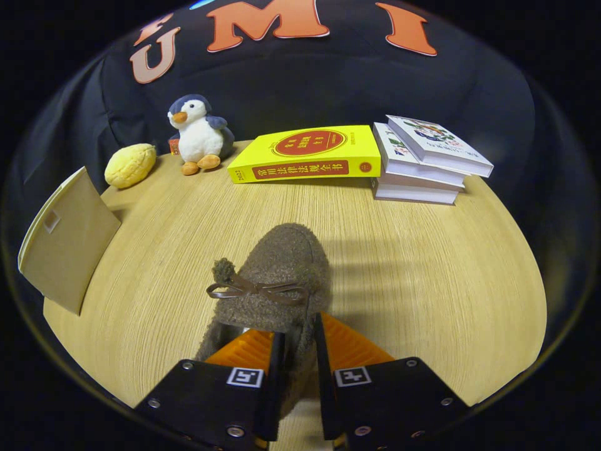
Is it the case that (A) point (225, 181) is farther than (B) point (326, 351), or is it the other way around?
(A) point (225, 181)

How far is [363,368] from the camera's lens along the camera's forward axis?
0.210 feet

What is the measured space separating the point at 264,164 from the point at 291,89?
0.35m

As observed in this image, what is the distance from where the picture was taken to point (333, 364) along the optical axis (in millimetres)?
75

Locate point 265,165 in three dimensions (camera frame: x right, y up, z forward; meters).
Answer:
(-0.059, 0.119, 0.334)

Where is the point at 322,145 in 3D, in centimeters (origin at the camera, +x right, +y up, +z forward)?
(3.8, 16.3, 33.9)

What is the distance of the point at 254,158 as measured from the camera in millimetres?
354

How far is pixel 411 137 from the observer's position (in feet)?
0.95

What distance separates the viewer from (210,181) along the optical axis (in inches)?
15.65

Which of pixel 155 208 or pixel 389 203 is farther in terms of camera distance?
pixel 155 208

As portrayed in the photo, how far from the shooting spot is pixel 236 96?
0.49m

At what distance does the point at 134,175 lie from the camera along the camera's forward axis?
424mm

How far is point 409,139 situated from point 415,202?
0.434 feet

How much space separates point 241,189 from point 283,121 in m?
0.34

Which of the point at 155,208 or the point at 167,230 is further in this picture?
the point at 155,208

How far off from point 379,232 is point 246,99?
22.87 inches

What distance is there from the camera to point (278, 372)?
0.235 feet

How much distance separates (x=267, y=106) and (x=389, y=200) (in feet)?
1.58

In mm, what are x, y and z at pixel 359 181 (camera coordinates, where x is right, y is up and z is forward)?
(104, 89, 348)

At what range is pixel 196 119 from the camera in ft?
1.18

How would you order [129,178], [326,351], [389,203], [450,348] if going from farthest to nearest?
1. [129,178]
2. [389,203]
3. [450,348]
4. [326,351]

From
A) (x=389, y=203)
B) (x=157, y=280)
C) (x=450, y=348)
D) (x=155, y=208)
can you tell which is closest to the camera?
(x=450, y=348)

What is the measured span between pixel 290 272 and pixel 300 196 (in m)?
0.20
